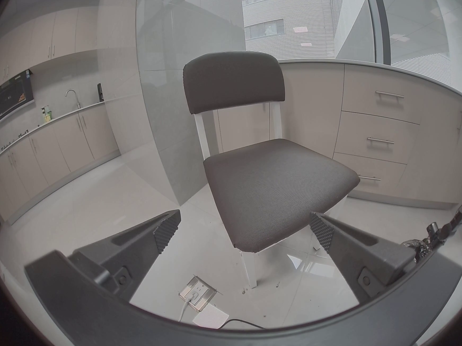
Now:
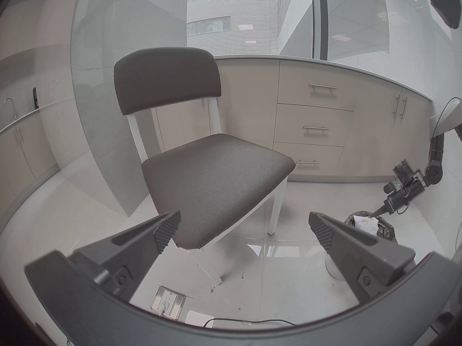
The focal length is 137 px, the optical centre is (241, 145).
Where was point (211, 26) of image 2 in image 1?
[267, 30]
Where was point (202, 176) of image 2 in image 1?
[265, 180]
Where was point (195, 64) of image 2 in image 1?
[260, 68]
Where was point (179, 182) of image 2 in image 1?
[242, 183]
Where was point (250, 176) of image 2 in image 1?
[314, 187]
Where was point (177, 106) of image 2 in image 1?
[238, 108]
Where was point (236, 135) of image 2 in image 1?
[296, 141]
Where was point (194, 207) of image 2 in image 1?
[256, 211]
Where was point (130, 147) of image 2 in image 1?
[191, 143]
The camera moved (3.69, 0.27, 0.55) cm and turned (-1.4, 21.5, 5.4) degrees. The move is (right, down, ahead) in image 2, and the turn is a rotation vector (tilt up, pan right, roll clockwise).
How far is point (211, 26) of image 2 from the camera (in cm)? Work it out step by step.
Same point in image 1: (267, 30)
Lens distortion: too large to triangulate
Depth by eye ≈ 105.6 cm
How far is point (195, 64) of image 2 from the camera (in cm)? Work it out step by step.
Same point in image 1: (260, 68)
Lens distortion: too large to triangulate
Depth by eye ≈ 44.6 cm
